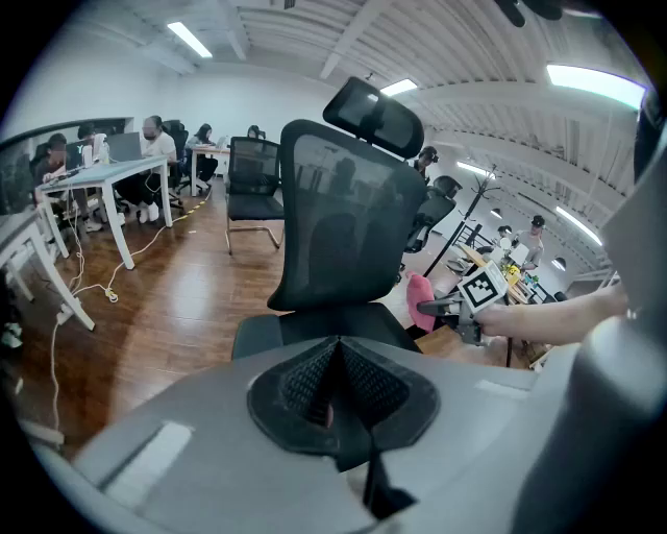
Q: Locate a pink cloth with one point.
A: <418, 297>
